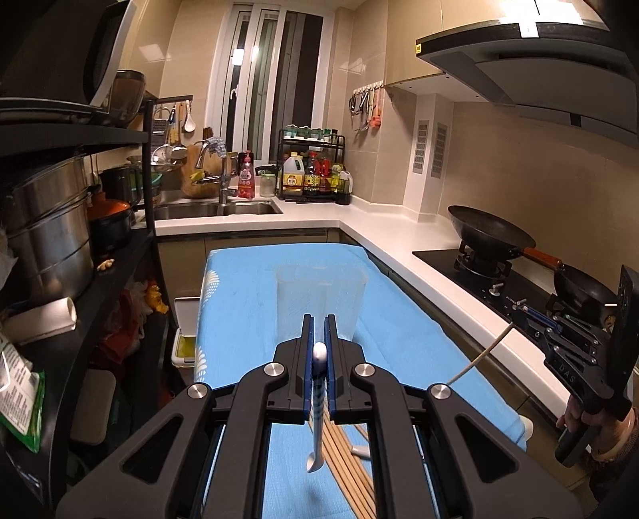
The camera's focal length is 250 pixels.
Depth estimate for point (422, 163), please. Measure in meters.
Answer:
1.131
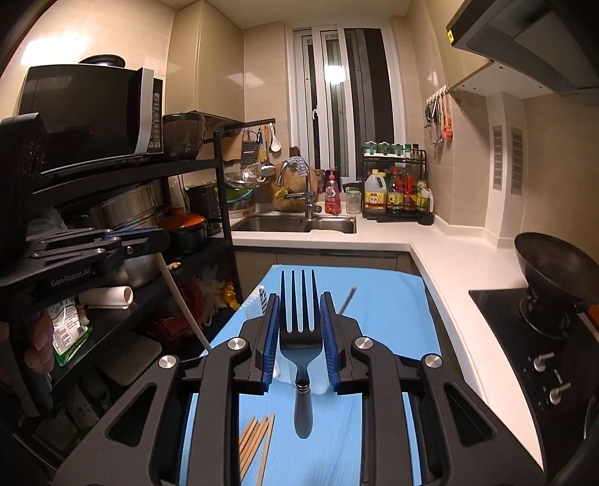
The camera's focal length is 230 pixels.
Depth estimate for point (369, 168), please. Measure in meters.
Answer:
1.285
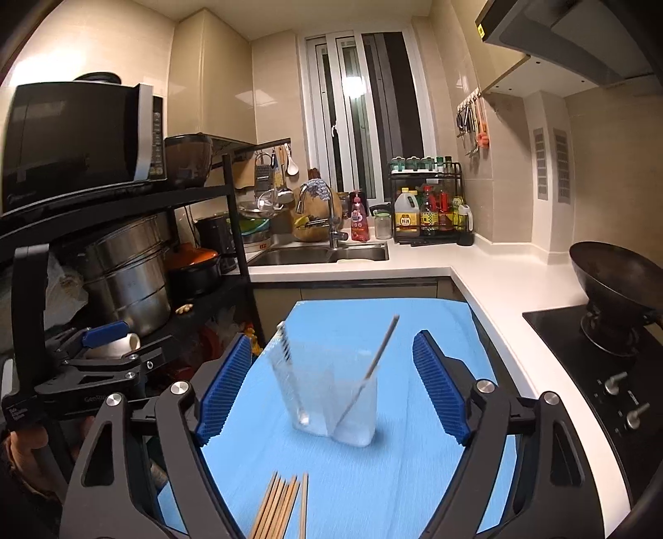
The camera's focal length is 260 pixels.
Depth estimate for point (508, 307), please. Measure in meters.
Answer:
0.535
